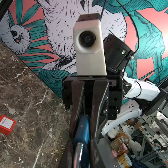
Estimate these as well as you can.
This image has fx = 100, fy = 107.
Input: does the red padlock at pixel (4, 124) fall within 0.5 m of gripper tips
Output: Yes.
